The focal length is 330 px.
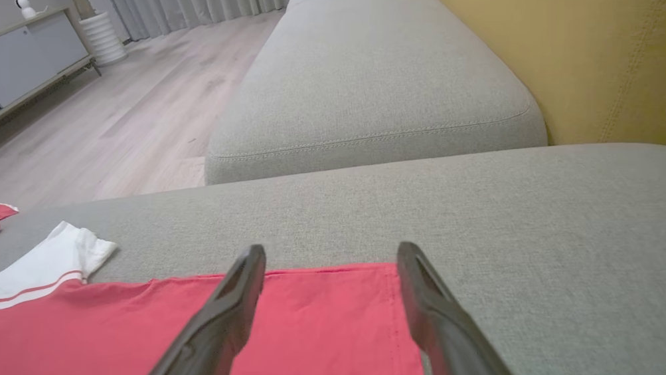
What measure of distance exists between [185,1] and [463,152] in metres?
3.769

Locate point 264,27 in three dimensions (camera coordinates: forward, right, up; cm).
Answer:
(282.4, -56.3, 130.1)

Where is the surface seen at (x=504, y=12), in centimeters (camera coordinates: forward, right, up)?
(66.9, 33.0, 33.6)

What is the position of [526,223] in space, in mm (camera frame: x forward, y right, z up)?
(261, 155, -29)

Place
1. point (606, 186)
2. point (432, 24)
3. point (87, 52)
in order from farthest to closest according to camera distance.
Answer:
point (87, 52), point (432, 24), point (606, 186)

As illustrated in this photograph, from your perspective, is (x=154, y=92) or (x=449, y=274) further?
(x=154, y=92)

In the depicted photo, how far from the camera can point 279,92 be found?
2.024 ft

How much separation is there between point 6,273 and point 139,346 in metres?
0.227

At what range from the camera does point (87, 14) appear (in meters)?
2.779

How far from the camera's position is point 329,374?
17.7 centimetres

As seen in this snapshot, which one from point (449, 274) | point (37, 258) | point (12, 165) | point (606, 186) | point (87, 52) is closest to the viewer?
point (449, 274)

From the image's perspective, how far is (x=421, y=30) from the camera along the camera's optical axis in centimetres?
76.3

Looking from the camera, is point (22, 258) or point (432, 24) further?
point (432, 24)

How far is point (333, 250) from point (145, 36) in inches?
165.45

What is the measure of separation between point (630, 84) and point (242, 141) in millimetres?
522

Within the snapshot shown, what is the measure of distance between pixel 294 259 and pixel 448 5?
1131mm

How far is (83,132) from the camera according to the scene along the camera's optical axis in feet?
5.655

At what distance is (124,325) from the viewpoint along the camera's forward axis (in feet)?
0.756

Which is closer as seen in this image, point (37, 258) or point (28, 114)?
point (37, 258)

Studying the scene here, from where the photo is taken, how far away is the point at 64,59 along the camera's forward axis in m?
2.309

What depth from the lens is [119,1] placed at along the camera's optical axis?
11.108 ft

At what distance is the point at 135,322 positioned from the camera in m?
0.231

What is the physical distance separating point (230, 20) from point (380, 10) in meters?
2.963
